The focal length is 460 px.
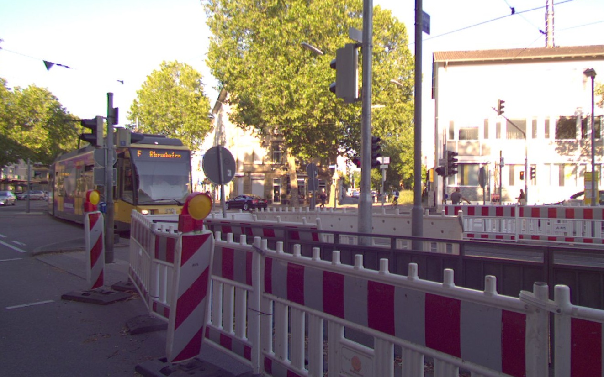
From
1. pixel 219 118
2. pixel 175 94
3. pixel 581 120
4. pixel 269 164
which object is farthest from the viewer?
pixel 219 118

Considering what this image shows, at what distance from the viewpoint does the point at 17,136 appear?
64.0 meters

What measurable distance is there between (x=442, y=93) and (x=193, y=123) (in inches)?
1281

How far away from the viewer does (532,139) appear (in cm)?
3547

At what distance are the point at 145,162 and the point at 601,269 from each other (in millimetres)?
13149

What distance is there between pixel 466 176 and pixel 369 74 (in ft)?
115

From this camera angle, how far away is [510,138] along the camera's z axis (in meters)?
38.3

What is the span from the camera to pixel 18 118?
67.7 m

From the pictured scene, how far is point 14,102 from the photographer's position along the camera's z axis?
220ft

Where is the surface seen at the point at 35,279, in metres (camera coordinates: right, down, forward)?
(-4.42, 1.48, 8.00)

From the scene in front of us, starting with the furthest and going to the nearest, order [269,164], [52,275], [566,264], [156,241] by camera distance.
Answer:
[269,164] → [566,264] → [52,275] → [156,241]

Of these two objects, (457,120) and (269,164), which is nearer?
(457,120)

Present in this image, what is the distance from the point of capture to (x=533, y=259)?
1087 centimetres

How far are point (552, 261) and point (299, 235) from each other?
7.88 meters

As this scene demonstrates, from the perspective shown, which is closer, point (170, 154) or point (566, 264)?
point (566, 264)

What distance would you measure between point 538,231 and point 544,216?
1899mm

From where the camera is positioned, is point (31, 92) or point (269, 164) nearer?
point (269, 164)

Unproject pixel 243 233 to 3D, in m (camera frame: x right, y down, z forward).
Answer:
(-0.71, 0.53, 5.73)

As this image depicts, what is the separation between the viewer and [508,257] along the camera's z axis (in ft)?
34.7

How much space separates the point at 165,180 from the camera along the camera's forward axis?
55.6 ft

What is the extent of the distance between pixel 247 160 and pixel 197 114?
988 centimetres

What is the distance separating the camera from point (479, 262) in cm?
954

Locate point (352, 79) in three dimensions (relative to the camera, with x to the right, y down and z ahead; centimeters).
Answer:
(54, -115, 488)
